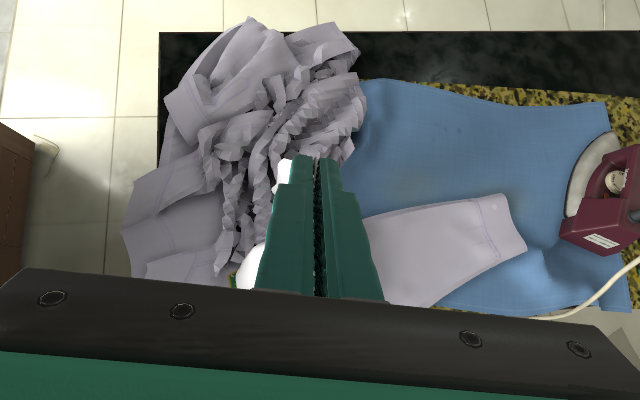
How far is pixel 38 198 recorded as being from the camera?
4.126 feet

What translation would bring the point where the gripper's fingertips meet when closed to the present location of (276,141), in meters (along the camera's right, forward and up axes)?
(-0.072, 0.422, 0.089)

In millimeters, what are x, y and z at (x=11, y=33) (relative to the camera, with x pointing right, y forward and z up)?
(-1198, 1394, 646)

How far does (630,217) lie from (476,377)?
74.1 centimetres

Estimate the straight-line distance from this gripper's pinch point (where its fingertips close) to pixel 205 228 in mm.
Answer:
479

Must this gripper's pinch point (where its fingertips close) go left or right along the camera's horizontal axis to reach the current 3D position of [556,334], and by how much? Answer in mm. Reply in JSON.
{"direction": "right", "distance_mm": 56}

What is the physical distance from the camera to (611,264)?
0.707m

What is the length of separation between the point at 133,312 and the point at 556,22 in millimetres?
2177

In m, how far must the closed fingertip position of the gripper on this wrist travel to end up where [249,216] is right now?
0.440

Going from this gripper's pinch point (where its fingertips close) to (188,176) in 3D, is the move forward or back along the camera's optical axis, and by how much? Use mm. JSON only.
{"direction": "forward", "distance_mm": 422}

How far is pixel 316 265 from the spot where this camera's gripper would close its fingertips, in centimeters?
7.9

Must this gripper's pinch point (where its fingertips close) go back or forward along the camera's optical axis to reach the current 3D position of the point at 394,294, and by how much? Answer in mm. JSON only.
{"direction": "forward", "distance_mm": 433}

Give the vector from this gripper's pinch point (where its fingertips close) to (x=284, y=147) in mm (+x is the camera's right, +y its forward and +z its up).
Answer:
(-59, 424, 79)

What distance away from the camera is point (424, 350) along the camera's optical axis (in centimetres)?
7.0

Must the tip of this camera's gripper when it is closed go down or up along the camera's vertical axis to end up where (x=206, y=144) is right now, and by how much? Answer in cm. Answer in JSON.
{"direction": "up", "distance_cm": 8.1}

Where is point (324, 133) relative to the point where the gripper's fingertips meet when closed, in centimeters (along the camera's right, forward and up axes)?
(1.2, 46.0, 11.0)

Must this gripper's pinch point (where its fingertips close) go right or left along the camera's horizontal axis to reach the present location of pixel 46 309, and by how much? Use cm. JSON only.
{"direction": "left", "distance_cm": 4.6}

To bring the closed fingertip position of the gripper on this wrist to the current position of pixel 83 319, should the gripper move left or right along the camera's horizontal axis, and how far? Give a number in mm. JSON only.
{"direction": "left", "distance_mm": 38}

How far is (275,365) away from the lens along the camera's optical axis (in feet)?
0.202

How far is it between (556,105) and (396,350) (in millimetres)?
906
